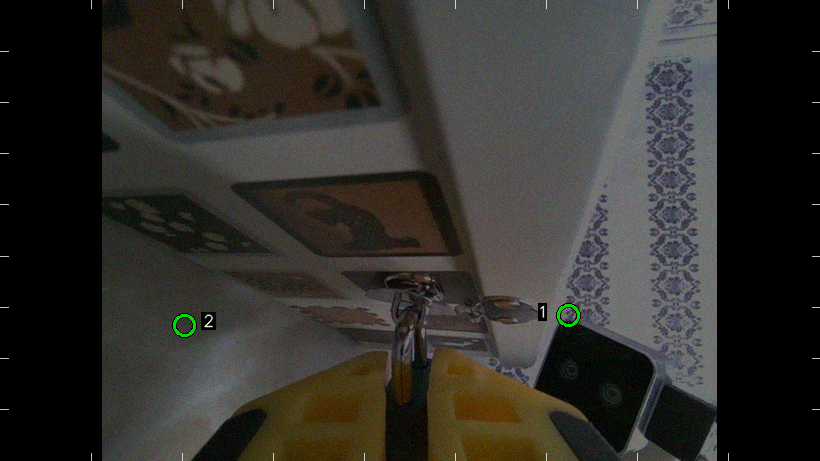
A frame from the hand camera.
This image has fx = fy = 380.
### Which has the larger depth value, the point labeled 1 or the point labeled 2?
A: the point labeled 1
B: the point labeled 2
A

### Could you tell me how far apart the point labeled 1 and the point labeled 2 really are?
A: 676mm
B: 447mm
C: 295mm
A

